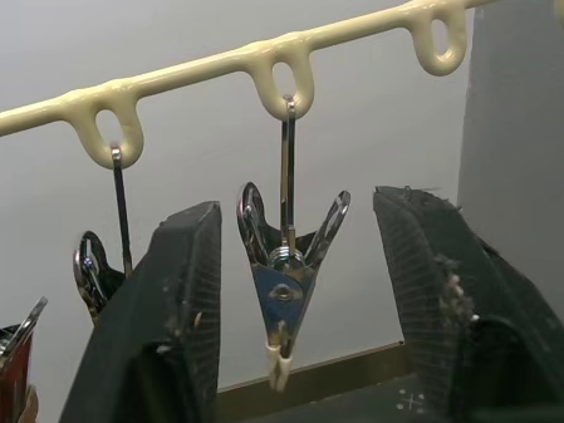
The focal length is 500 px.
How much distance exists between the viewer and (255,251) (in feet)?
0.483

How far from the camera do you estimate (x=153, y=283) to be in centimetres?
7.3

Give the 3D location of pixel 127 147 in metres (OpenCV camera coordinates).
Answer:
(-0.048, -0.020, 0.152)

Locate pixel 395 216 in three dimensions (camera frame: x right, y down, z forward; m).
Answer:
(0.021, 0.001, 0.092)

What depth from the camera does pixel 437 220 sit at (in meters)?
0.083

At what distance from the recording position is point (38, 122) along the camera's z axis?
0.463 ft

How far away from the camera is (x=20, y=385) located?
174 mm

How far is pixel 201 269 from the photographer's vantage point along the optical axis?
0.080m

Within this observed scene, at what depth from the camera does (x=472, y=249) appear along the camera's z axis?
0.249 ft

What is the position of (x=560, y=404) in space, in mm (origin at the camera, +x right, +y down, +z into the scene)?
(34, 24, 63)

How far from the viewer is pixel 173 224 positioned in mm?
89

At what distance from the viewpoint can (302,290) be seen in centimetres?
14.9
